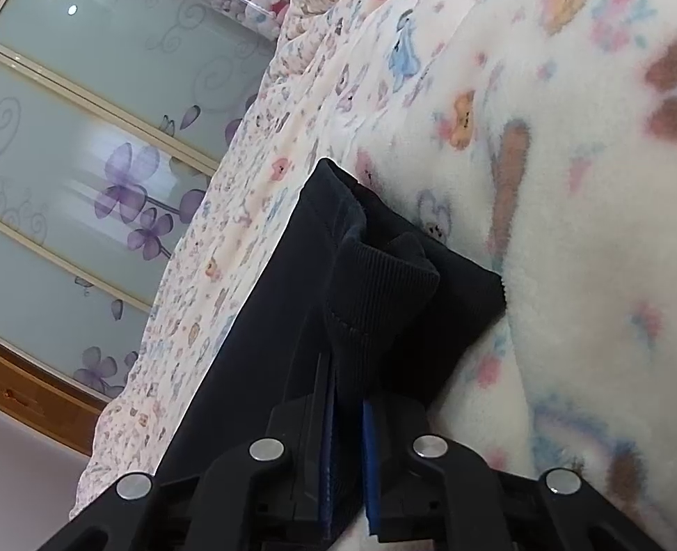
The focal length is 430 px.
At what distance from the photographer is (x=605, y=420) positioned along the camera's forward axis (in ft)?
0.213

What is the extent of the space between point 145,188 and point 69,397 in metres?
1.385

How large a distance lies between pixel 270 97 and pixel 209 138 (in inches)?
50.96

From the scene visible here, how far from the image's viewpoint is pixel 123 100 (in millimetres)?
1885

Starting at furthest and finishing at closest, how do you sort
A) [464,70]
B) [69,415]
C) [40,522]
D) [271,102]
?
[69,415] → [40,522] → [271,102] → [464,70]

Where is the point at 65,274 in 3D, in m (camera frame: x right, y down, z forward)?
(-1.533, 0.008, 2.072)

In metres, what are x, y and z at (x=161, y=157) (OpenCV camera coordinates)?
(-0.918, -0.599, 2.039)

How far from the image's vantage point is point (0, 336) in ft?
6.726

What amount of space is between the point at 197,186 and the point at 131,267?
0.583 m

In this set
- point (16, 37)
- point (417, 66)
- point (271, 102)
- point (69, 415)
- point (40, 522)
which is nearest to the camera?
point (417, 66)

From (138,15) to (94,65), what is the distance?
1.116 feet

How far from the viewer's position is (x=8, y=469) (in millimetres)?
2314

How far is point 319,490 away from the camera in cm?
7.2

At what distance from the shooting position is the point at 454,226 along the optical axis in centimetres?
14.5

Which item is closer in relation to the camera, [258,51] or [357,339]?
[357,339]

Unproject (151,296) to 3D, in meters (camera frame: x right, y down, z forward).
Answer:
(-1.044, 0.124, 2.246)

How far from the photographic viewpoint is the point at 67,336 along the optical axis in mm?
2181

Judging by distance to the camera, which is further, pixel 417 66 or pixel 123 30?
pixel 123 30

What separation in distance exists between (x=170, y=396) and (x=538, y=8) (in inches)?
20.05

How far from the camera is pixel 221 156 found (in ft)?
6.936

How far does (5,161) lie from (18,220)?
33.8cm

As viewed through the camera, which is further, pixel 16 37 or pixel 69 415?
pixel 69 415

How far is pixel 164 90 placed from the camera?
75.93 inches
